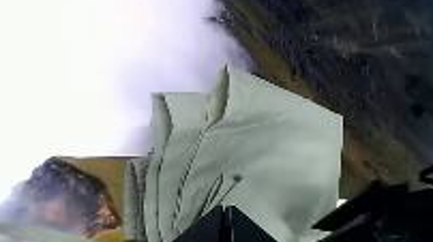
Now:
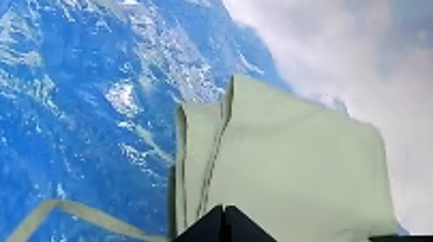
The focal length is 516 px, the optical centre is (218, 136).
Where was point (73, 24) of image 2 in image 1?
out of view
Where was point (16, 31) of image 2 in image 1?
out of view
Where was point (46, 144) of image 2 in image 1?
out of view
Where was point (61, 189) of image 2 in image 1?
out of view
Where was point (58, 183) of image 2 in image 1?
out of view
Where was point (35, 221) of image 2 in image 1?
out of view
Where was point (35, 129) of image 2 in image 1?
out of view
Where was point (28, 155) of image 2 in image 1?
out of view
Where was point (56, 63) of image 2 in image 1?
out of view
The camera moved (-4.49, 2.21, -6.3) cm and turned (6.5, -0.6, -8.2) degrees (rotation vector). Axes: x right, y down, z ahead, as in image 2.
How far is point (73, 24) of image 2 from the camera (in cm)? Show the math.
In image 1: out of view, so can't triangulate
Estimated depth ~ 37.7 cm
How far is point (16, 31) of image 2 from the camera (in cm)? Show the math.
In image 1: out of view, so can't triangulate
Estimated depth ~ 36.2 cm
